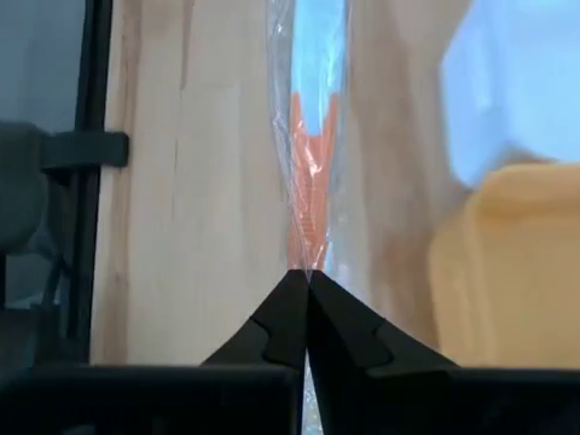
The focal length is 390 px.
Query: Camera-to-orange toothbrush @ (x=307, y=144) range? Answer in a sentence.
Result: The camera depth at the orange toothbrush @ (x=307, y=144) is 10.9 cm.
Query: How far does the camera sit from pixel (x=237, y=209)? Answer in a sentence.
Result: Seen from the camera, pixel (x=237, y=209) lies at a depth of 26.5 cm.
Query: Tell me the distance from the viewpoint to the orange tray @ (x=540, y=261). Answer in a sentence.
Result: The orange tray @ (x=540, y=261) has a depth from the camera of 27.6 cm.
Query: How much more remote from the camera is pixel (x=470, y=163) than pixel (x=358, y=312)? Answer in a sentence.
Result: The depth of pixel (x=470, y=163) exceeds that of pixel (x=358, y=312) by 21.0 cm.
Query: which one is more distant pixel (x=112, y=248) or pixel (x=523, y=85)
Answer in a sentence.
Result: Of the two, pixel (x=112, y=248) and pixel (x=523, y=85), the farther is pixel (x=523, y=85).
